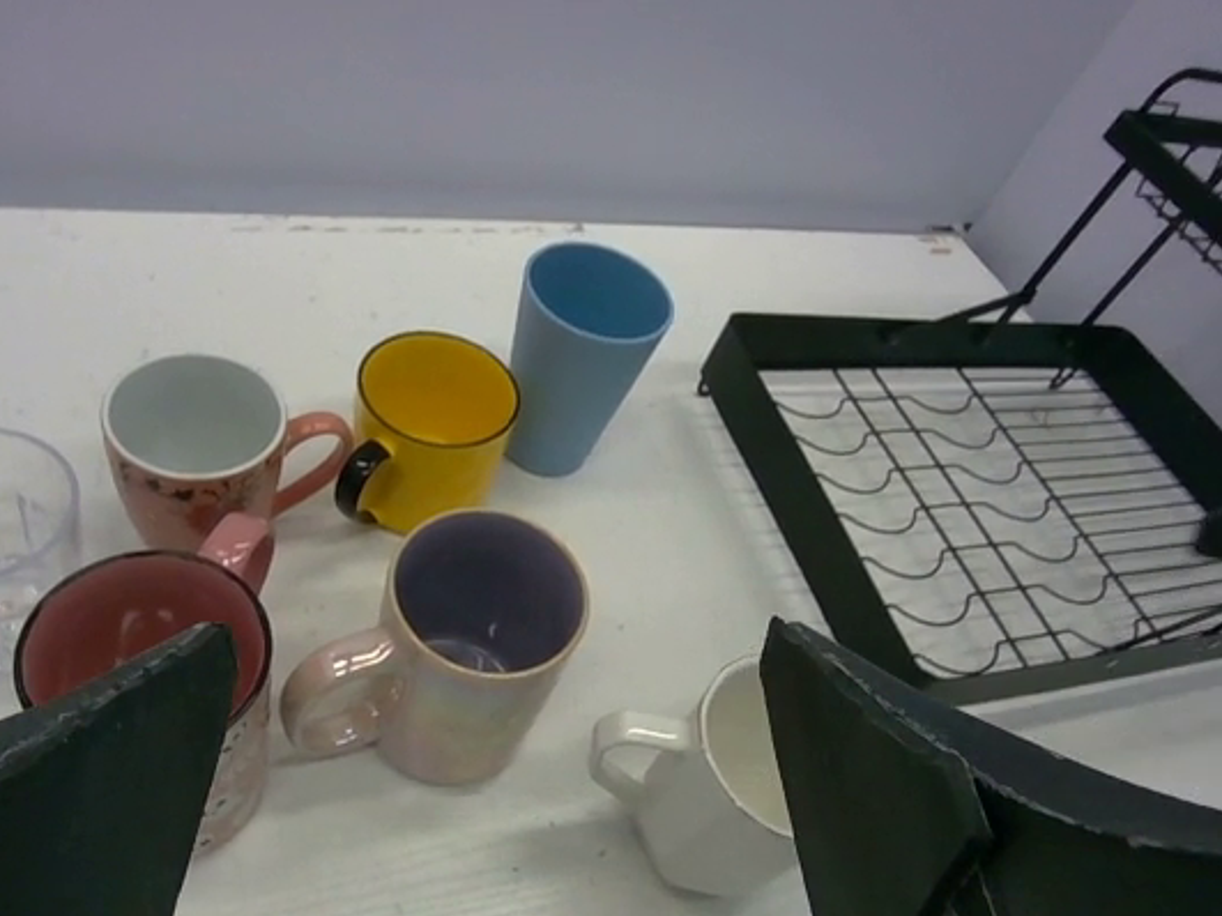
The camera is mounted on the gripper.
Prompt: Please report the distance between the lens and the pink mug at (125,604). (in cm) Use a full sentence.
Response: The pink mug at (125,604) is at a depth of 33.7 centimetres.

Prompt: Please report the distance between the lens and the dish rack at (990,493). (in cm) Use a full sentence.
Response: The dish rack at (990,493) is at a depth of 64.8 centimetres.

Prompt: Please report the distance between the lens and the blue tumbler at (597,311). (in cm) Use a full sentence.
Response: The blue tumbler at (597,311) is at a depth of 54.6 centimetres.

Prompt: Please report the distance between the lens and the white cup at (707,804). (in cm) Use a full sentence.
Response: The white cup at (707,804) is at a depth of 36.3 centimetres.

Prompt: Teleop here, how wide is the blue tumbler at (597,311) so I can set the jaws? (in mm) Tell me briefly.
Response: For the blue tumbler at (597,311), the width is 74 millimetres.

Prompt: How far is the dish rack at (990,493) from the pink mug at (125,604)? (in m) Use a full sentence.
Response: The 3D distance between the dish rack at (990,493) and the pink mug at (125,604) comes to 0.578 metres.

